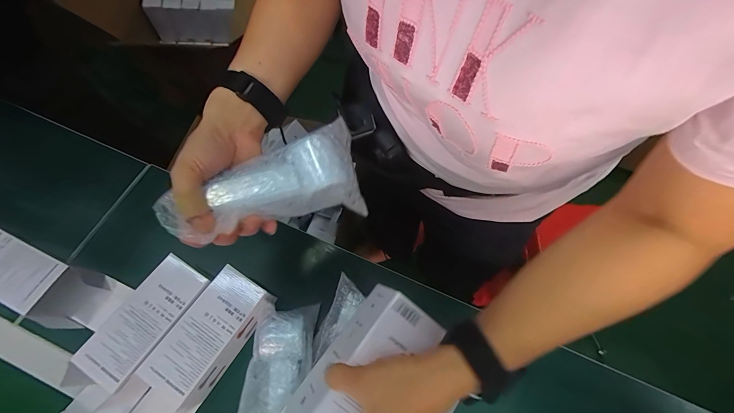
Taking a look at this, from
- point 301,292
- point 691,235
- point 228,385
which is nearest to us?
point 691,235

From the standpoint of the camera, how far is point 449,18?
184 millimetres

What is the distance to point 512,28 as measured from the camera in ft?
0.532

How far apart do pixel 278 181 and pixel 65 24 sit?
115.4cm

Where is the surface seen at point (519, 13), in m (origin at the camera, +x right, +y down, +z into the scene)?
(0.075, -0.095, 0.158)

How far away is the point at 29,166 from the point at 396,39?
770 millimetres

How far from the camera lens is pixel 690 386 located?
133.3 centimetres

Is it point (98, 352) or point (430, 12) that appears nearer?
point (430, 12)

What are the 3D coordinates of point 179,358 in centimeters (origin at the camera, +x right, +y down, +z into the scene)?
(-23.0, 18.6, 39.2)

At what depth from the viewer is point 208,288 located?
1.393ft

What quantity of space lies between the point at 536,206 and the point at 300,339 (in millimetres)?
357

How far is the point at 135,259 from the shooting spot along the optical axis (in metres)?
0.560

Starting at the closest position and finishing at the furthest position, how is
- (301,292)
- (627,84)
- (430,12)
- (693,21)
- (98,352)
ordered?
(693,21), (627,84), (430,12), (98,352), (301,292)

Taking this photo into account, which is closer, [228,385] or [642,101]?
[642,101]

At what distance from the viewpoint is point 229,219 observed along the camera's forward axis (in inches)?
10.87

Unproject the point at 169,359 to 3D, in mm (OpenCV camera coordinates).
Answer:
(-243, 187, 391)

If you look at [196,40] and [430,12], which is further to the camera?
[196,40]

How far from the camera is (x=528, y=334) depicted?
10.29 inches

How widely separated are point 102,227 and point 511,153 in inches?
23.44

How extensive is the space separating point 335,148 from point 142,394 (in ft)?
1.387

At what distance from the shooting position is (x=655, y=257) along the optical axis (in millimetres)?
234

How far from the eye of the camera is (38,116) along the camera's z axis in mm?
609

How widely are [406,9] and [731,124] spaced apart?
183 millimetres
